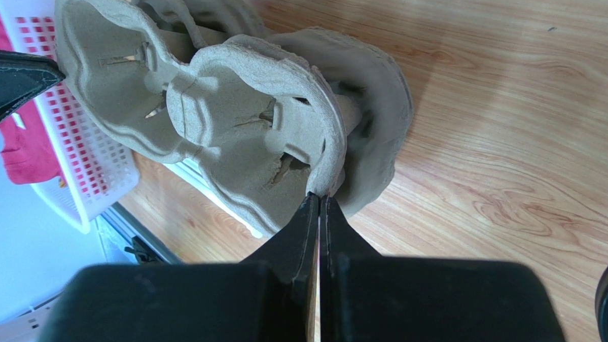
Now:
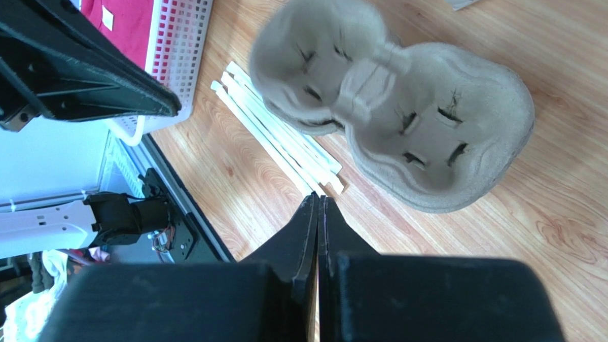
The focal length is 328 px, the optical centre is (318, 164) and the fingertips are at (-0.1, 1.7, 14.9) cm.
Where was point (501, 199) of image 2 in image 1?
[428, 187]
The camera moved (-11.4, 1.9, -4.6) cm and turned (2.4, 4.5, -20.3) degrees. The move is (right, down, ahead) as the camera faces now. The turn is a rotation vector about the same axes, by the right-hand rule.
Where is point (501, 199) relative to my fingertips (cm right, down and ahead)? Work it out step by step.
In image 1: (428, 187)
Lens distortion: small
Without the rotation = (428, 187) rotated by (-2.4, -4.5, 20.3) degrees = (384, 232)
Shift in x = 384 - 501 = -117 px
Pixels from centre = 384 - 318 = 66 px
Depth = (focal length * move right - pixels from centre * move ahead) / shift = (328 * (-11.4) - 66 * (-4.6)) / (-117) = (-3739.2 - (-303.6)) / (-117) = -3435.6 / (-117) = 29.4 cm
Right of the camera = (x - centre x) * depth / focal length = (501 - 318) * 29.4 / 328 = 16.4 cm
Down from the camera = (y - centre y) * depth / focal length = (199 - 164) * 29.4 / 328 = 3.1 cm
From the fingertips = (right, down, depth) - fingertips = (16.4, 3.1, 29.4) - (-0.1, 1.7, 14.9) = (16.5, 1.4, 14.5) cm
Between the fingers? no
